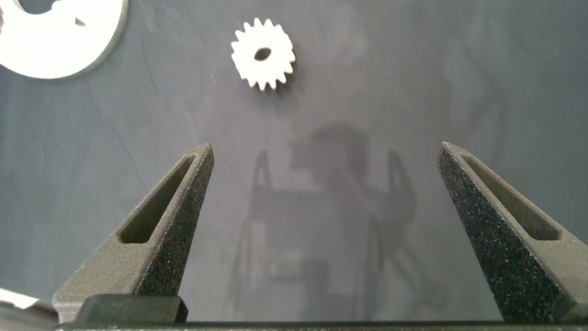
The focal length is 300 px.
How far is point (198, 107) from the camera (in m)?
0.239
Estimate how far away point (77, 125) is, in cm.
25.0
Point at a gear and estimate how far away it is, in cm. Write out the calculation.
Position in the image: (264, 58)
Opposite edges: (250, 25), (276, 82)
Size in the image = √((276 − 250)² + (82 − 25)²) = 63 px
Real size ≈ 4.2 cm
Distance from the camera = focal length × real size ÷ size in the image = 300 × 4.2 ÷ 63 = 20.0 cm
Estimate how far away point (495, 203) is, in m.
0.089
